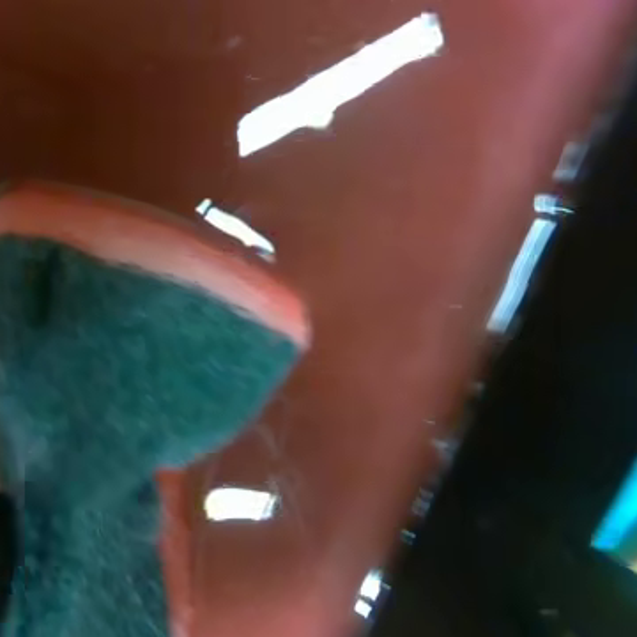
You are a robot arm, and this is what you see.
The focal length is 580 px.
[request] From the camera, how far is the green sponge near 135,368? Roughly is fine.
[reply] 0.08 m
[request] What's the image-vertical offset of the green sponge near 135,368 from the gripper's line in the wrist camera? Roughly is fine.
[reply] up 0.03 m
